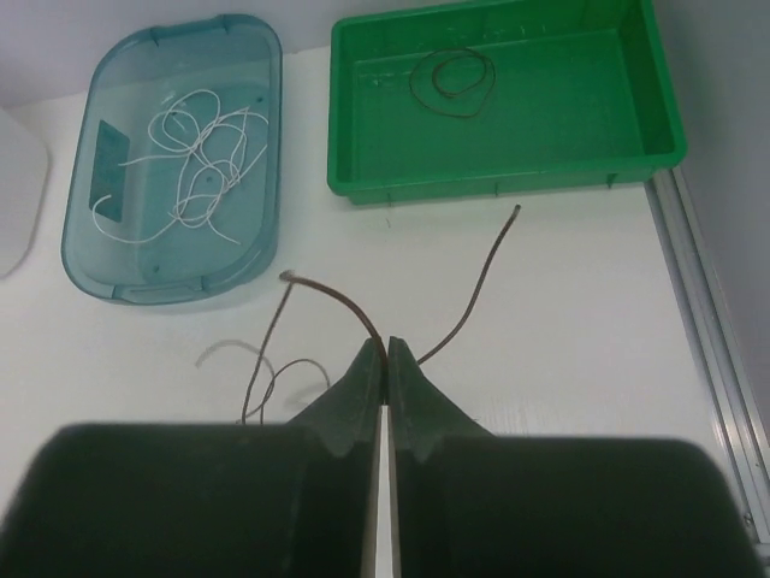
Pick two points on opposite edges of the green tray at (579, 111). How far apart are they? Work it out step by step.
True size ≈ 37.8 cm
Edges: (330, 109), (669, 82)
Apparent size = √((669 - 330)² + (109 - 82)²) = 340 px
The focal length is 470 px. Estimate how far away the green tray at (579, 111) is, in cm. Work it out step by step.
Depth = focal length · true size / apparent size = 470 · 37.8 / 340 = 52.3 cm
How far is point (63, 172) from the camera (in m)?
0.663
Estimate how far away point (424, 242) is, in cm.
54.9
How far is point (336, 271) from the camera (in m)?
0.554
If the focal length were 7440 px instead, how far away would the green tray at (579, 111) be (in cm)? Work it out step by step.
Depth = focal length · true size / apparent size = 7440 · 37.8 / 340 = 827.2 cm
